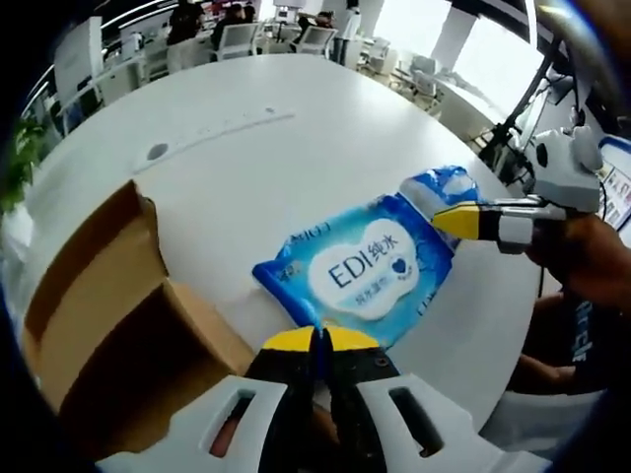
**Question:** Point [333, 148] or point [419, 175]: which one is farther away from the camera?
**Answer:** point [333, 148]

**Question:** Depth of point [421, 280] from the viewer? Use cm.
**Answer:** about 17.5 cm

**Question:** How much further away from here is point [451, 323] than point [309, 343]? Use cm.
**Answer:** about 10.2 cm

